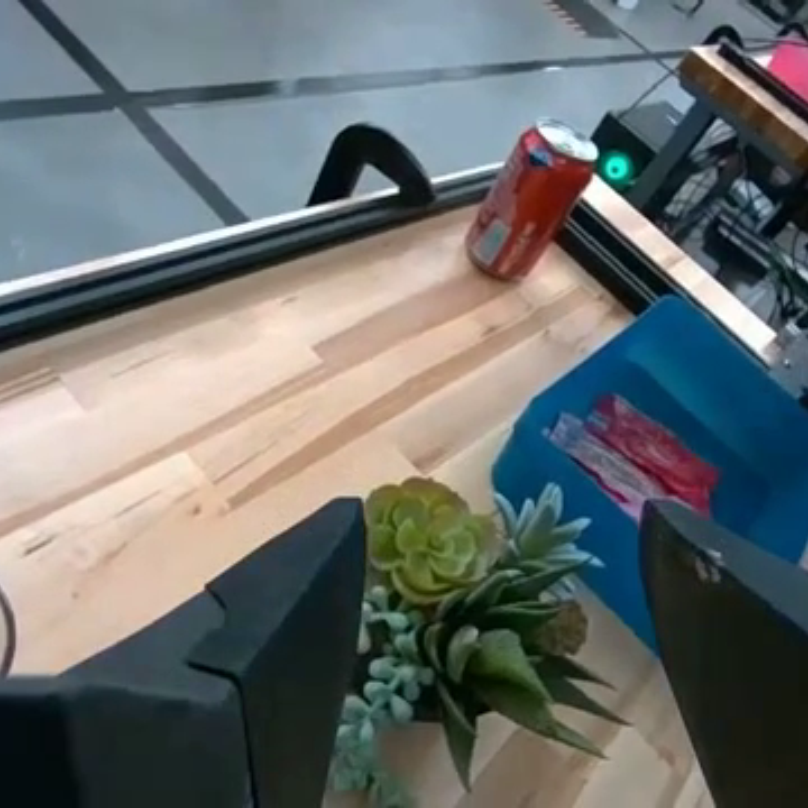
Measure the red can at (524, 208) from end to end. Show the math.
Physical size ≈ 13.2 cm
Edge pixels: (486, 273), (572, 128)
Size in the image = √((572 − 486)² + (273 − 128)²) = 169 px
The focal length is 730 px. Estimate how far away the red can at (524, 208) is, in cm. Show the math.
Distance from the camera = focal length × physical size / size in the image = 730 × 13.2 / 169 = 57.0 cm
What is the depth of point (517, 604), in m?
0.30
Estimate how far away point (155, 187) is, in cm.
183.0
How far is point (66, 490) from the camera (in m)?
0.35
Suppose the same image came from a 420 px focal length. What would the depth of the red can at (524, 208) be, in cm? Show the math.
Distance from the camera = focal length × physical size / size in the image = 420 × 13.2 / 169 = 32.8 cm
